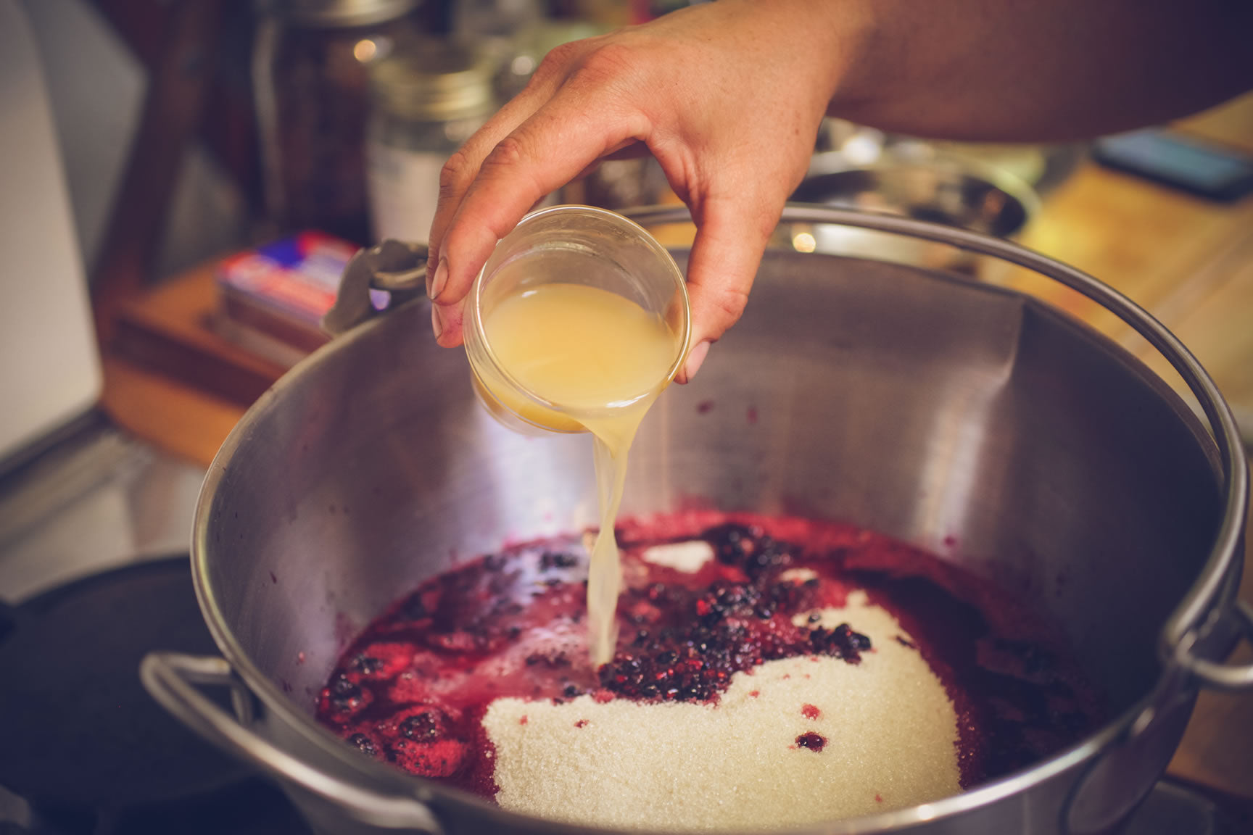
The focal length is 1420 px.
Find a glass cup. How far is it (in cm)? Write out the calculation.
Position in the image: (571, 263)
Edge pixels: (480, 399), (638, 225)
Size in the image = √((638 - 480)² + (399 - 225)²) = 235 px
Real size ≈ 6.5 cm
Distance from the camera = focal length · real size / size in the image = 1420 · 6.5 / 235 = 39.3 cm
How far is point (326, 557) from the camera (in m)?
0.417
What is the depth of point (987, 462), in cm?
45.3
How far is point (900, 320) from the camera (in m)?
0.450
